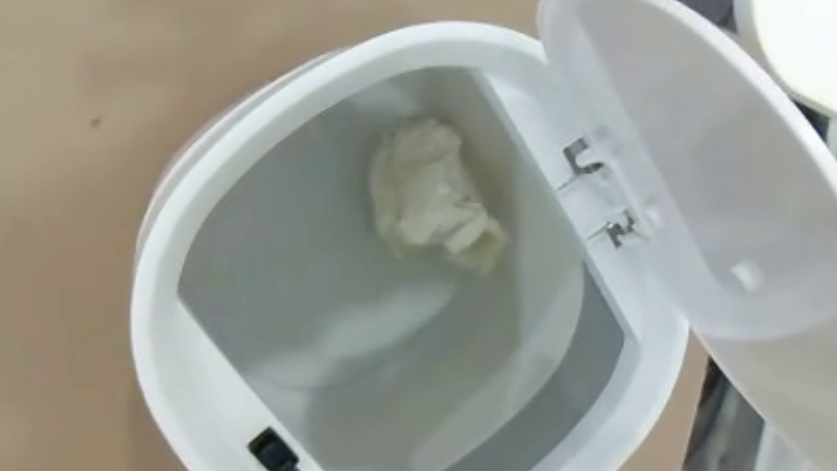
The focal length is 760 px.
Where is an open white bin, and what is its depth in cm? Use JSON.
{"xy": [181, 310], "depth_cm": 15.7}
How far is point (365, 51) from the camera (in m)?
0.152
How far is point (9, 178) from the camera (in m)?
0.242
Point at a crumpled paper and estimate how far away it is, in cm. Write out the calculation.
Position in the image: (436, 193)
Edge pixels: (392, 129), (457, 267)
Size in the image = sqrt((457 - 392)**2 + (267 - 129)**2) = 153 px
True size ~ 5.8 cm
Depth = focal length * true size / size in the image = 760 * 5.8 / 153 = 28.8 cm
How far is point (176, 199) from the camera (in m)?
0.145
